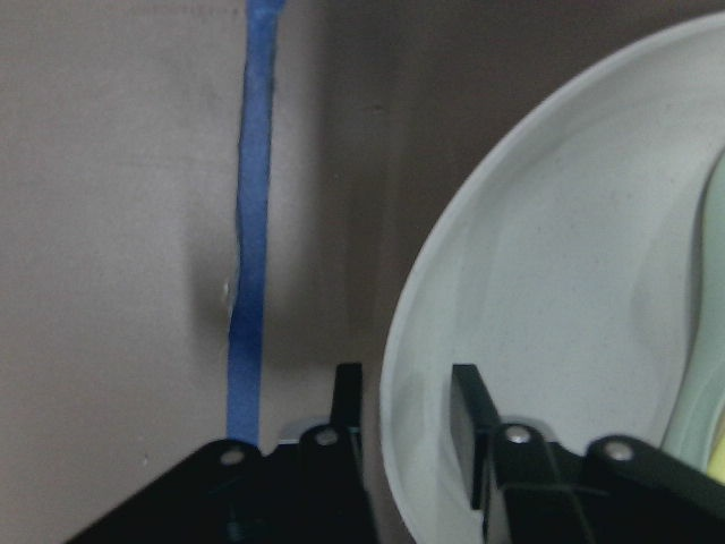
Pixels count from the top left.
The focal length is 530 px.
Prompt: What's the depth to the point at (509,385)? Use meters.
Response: 0.172

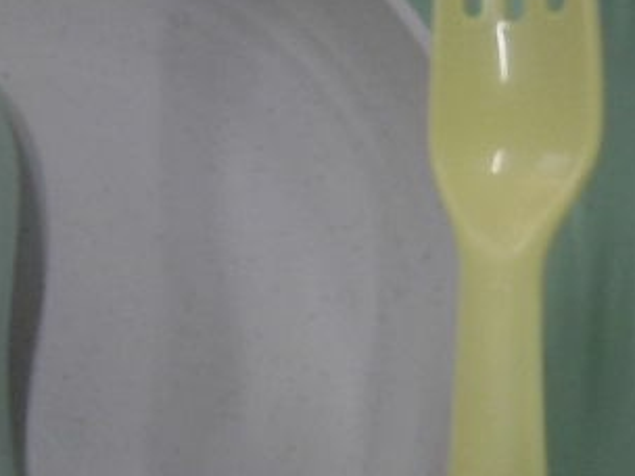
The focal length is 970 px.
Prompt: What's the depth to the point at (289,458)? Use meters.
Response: 0.195

